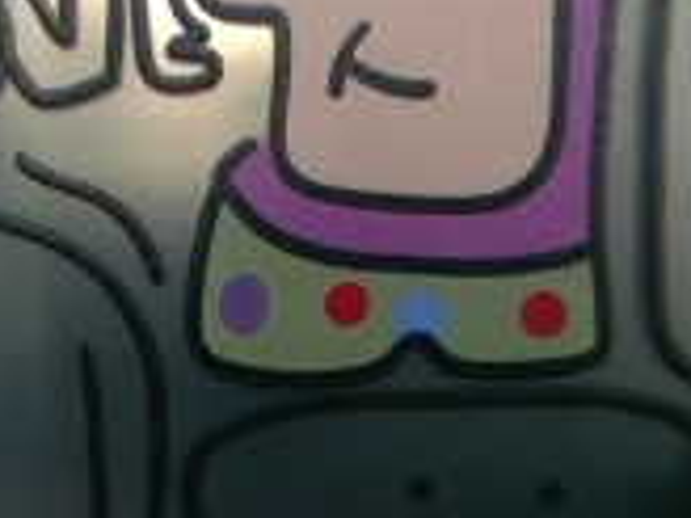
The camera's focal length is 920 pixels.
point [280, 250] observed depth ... 74 mm
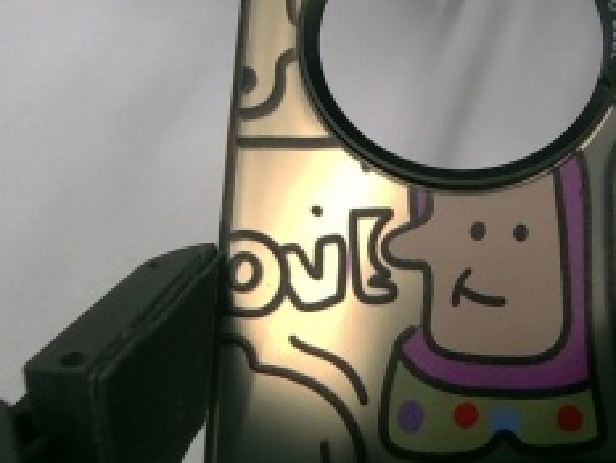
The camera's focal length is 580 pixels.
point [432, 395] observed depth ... 79 mm
